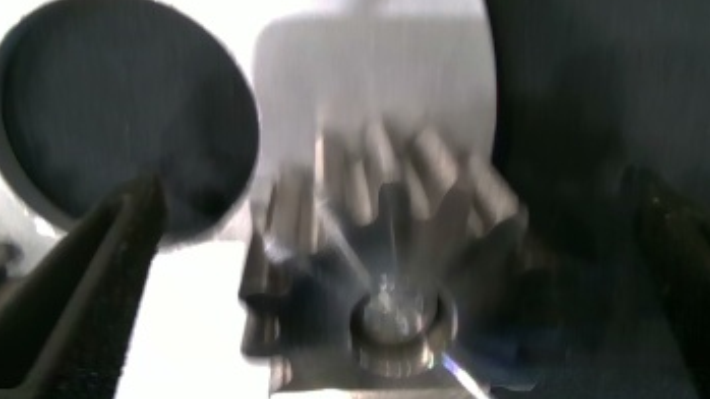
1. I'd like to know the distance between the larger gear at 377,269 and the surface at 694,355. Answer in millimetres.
53
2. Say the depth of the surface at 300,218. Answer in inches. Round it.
4
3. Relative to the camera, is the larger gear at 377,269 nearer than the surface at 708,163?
yes
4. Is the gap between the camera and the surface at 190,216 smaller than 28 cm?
yes
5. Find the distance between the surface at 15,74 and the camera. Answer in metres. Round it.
0.13
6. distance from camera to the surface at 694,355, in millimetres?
104
